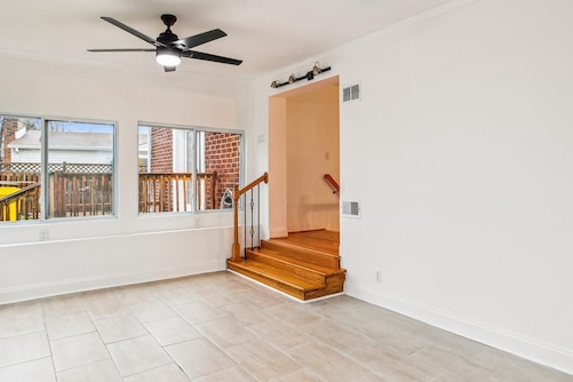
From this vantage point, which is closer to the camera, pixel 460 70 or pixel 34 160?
pixel 460 70

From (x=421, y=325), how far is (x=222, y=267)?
323cm

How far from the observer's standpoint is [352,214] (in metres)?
4.46

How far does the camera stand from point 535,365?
271 centimetres

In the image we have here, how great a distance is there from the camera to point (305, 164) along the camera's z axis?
6.66 meters

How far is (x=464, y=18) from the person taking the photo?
129 inches

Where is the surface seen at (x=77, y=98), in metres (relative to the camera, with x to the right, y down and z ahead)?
(-2.60, -1.15, 5.06)

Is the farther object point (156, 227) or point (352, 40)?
point (156, 227)

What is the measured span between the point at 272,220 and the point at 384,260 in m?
2.36

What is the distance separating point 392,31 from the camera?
3.90 m

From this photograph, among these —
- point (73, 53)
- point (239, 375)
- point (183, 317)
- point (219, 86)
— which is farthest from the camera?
point (219, 86)

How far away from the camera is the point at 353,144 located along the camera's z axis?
14.5ft

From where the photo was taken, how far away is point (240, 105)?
6227 millimetres

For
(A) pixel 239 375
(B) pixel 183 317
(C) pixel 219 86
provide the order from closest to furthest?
(A) pixel 239 375 → (B) pixel 183 317 → (C) pixel 219 86

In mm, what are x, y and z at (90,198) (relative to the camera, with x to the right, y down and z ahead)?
(-2551, 100, 5277)

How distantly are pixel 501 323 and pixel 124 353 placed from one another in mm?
3042

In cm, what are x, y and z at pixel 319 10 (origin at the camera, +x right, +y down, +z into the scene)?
(31, -166, 357)

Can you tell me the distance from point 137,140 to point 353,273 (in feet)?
11.1

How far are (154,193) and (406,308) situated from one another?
150 inches

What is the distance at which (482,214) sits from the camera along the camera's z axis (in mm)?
3159

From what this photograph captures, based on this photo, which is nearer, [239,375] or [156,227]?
[239,375]

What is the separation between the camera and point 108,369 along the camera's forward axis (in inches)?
114

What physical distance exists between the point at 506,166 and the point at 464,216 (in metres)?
0.55
